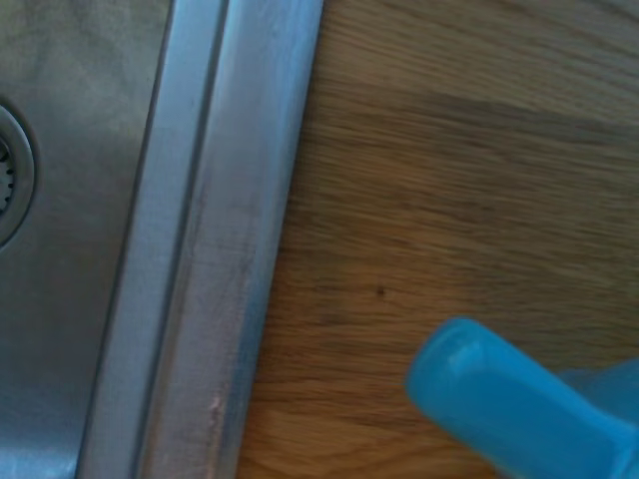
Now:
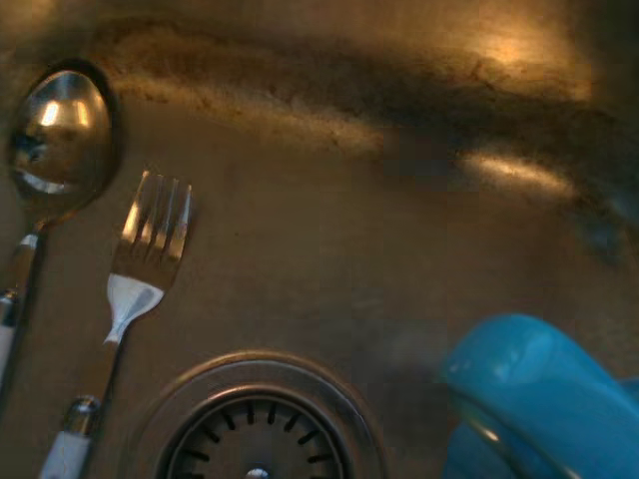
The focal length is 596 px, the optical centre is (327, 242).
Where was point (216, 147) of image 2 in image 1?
out of view
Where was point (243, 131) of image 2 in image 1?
out of view
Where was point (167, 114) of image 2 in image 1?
out of view
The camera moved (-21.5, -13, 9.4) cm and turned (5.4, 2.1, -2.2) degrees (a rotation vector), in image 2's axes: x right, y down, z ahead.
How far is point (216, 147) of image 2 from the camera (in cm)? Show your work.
Same point in image 1: out of view, so can't triangulate
Depth ≈ 31.1 cm
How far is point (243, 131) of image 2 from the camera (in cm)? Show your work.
Same point in image 1: out of view, so can't triangulate
Depth ≈ 31.3 cm
